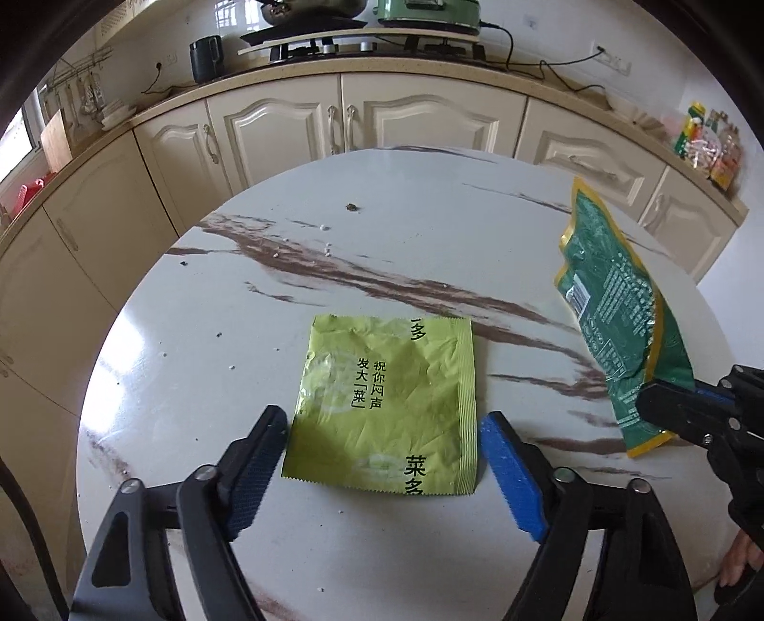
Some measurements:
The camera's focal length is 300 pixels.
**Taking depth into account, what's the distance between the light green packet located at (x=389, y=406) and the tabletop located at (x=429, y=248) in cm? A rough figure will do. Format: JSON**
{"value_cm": 11}

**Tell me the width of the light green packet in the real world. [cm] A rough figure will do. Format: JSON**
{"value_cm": 8}

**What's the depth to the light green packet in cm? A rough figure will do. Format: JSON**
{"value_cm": 12}

